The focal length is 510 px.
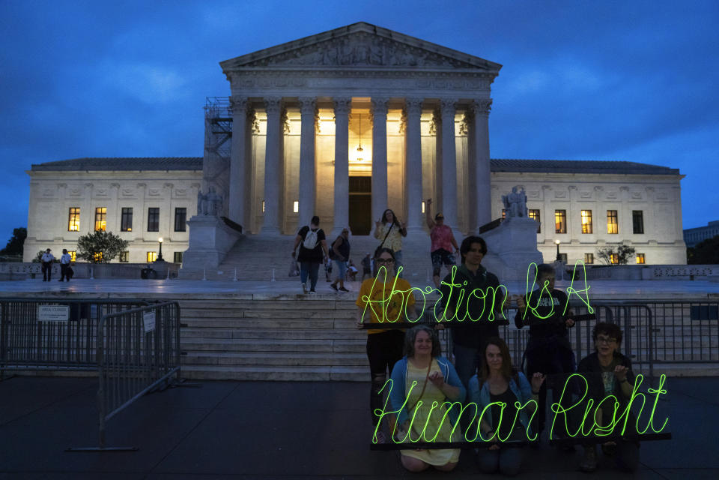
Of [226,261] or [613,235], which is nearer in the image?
[226,261]

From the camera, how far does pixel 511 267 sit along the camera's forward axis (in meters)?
25.2

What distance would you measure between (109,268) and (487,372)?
32440 millimetres

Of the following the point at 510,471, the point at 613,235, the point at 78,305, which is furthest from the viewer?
the point at 613,235

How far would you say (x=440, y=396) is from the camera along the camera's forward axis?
4.41 m

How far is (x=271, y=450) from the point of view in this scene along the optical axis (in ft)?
15.6

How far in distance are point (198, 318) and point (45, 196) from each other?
53110 mm

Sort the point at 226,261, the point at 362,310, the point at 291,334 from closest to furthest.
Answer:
the point at 362,310 < the point at 291,334 < the point at 226,261

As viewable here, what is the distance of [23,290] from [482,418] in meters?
13.2

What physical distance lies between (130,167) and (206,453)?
54778 millimetres

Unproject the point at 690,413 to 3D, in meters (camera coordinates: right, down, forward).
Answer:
(3.91, 2.05, 6.02)

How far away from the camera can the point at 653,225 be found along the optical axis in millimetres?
54406

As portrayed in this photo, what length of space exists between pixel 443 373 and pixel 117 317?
12.4 feet

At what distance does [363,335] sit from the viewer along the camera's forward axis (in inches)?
367

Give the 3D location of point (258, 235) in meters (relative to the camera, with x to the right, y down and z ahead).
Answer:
(-6.68, -0.27, 33.88)

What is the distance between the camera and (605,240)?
53781mm

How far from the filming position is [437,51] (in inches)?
1416

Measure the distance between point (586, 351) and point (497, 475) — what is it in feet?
17.8

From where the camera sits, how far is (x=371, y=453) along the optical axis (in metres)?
4.73

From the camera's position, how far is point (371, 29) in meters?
36.3

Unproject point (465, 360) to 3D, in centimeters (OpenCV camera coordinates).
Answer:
(108, 123, 523)

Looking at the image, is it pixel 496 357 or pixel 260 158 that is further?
pixel 260 158

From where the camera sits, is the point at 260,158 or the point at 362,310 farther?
the point at 260,158
